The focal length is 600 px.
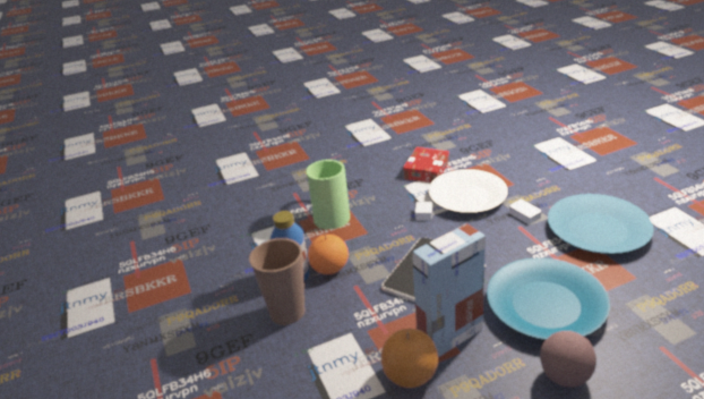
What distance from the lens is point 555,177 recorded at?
1.138m

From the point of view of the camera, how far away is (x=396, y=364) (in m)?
0.731

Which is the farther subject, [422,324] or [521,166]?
[521,166]

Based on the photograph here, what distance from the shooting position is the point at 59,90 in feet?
5.798

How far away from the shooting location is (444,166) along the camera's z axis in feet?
3.886

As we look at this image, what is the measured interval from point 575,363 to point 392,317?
266 mm

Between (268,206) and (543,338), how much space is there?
57.3 centimetres

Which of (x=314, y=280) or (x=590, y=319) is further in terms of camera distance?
(x=314, y=280)

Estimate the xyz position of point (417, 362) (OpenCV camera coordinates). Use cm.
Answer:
(7.9, 19.7, 72.7)

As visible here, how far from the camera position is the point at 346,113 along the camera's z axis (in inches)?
57.45

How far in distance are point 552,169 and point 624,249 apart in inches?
11.21

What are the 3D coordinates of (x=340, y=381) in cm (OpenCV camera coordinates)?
(-1.5, 23.6, 78.4)

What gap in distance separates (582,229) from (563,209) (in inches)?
2.08

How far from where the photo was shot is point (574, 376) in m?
0.705

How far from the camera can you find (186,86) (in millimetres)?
1703

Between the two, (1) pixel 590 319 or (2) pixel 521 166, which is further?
(2) pixel 521 166

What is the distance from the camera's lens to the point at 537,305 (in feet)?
2.807

